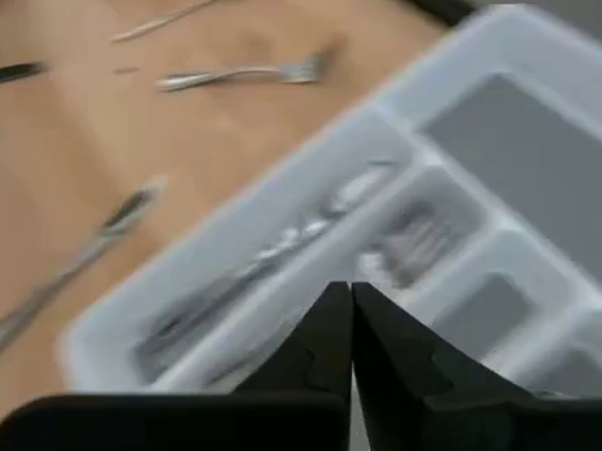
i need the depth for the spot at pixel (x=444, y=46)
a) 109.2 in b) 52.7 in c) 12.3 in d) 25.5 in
c
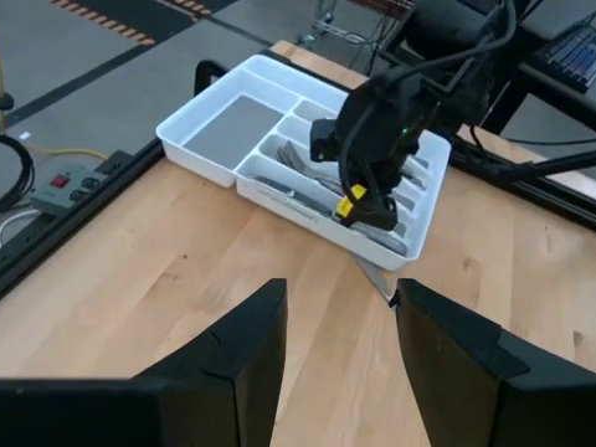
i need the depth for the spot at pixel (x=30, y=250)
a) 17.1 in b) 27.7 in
a
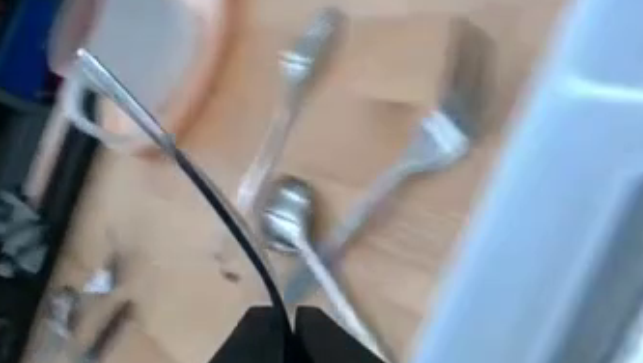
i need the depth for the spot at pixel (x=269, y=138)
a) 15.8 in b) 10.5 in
a
